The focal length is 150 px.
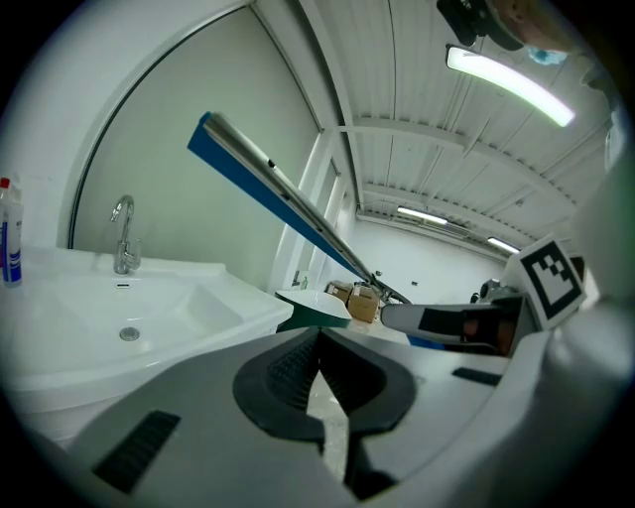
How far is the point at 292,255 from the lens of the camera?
5.232 feet

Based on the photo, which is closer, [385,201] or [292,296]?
[292,296]

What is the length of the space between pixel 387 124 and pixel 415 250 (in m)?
3.73

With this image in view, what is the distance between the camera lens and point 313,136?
60.84 inches

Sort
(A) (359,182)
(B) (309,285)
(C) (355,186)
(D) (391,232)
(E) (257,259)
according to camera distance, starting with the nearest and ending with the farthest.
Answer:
(E) (257,259) < (B) (309,285) < (A) (359,182) < (C) (355,186) < (D) (391,232)

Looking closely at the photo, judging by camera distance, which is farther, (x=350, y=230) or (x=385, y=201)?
(x=350, y=230)

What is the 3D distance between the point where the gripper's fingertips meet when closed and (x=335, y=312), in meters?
1.78

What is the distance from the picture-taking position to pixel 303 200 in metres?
0.06

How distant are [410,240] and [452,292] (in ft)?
7.05

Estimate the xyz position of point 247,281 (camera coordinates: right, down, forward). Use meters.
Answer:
(-0.651, 0.257, 1.314)

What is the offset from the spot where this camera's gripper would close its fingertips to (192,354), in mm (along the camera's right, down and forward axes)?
(-255, 148, 103)

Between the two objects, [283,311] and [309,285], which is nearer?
[283,311]

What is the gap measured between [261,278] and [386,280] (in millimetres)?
3915

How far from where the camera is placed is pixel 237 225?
104.6 centimetres

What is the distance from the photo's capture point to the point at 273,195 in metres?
0.06

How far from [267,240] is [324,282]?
7.117ft

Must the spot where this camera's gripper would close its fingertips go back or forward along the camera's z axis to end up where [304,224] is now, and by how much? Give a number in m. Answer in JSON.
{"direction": "back", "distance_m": 0.032}

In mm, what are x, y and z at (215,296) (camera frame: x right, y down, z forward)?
(-398, 166, 512)

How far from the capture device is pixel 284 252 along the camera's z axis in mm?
1615

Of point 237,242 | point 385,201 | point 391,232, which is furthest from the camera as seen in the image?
point 391,232

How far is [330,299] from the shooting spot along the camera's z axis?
2155 millimetres

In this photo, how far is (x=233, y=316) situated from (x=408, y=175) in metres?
3.28

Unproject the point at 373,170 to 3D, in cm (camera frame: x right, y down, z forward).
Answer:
(112.3, -167.5, 266.7)

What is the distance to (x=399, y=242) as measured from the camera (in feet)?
14.01

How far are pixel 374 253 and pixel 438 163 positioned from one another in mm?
3044

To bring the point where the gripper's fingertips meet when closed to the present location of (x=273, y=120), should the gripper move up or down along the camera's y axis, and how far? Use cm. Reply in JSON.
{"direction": "up", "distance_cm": 115.0}

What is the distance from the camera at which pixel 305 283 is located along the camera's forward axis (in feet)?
7.55
